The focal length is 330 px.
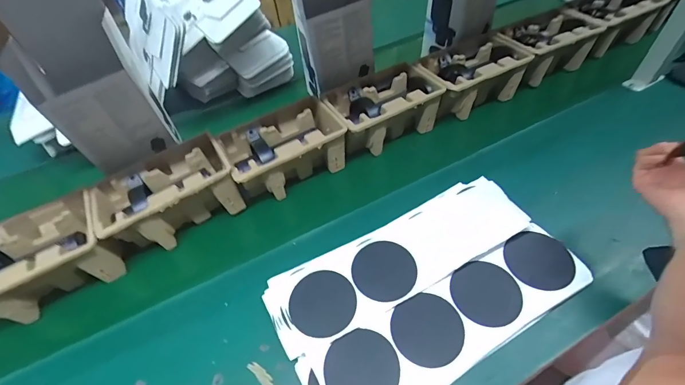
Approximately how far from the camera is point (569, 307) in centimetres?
44.6

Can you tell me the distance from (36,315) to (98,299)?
0.082 meters

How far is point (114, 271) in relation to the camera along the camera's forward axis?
0.565 m

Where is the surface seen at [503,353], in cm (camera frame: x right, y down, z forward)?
(20.7, 20.8, 42.5)

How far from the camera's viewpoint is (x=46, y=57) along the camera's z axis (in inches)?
45.60

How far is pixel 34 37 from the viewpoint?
1122 mm

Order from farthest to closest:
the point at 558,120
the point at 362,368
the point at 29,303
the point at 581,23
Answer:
the point at 581,23
the point at 558,120
the point at 29,303
the point at 362,368

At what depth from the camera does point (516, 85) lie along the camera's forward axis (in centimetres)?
74.8

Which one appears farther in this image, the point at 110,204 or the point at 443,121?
the point at 443,121

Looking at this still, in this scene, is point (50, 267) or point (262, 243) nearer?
point (50, 267)

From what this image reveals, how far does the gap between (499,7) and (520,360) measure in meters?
1.126

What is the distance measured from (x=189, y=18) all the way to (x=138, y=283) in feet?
2.304

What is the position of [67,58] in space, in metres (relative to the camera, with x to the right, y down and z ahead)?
(-0.969, -0.471, 1.161)

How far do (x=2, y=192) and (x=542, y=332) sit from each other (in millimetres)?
1655

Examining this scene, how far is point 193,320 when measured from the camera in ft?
1.651

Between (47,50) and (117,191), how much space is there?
96.9 centimetres

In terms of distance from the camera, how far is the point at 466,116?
768mm

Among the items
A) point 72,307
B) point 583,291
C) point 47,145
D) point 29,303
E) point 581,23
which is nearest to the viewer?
point 583,291

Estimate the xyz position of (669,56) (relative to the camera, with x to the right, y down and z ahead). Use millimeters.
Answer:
(696, -290, 703)

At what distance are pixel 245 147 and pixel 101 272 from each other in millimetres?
325

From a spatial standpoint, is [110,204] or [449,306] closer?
[449,306]

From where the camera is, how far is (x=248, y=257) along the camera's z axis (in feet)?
2.247

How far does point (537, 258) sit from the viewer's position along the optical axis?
479 millimetres
